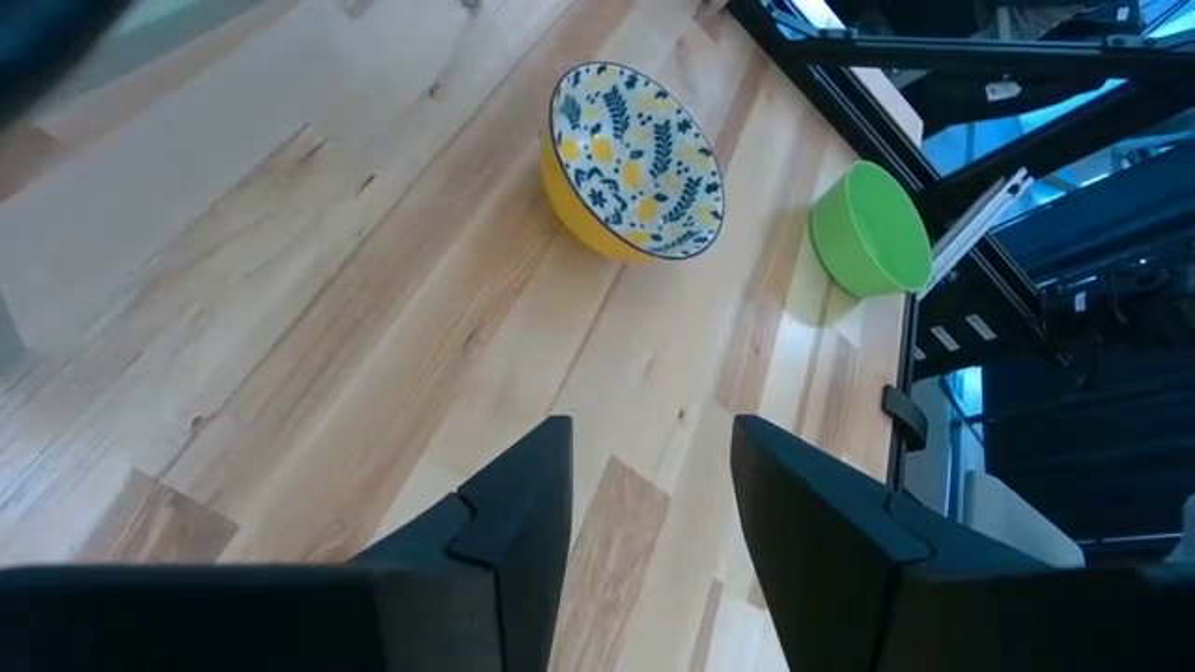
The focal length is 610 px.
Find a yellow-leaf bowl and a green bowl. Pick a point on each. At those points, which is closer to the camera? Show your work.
Yellow-leaf bowl: at (628, 165), depth ≈ 38.4 cm
Green bowl: at (869, 271), depth ≈ 48.3 cm
Depths: 38.4 < 48.3
Answer: yellow-leaf bowl
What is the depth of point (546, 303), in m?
0.334
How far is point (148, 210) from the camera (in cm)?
23.6
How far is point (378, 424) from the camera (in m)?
0.262
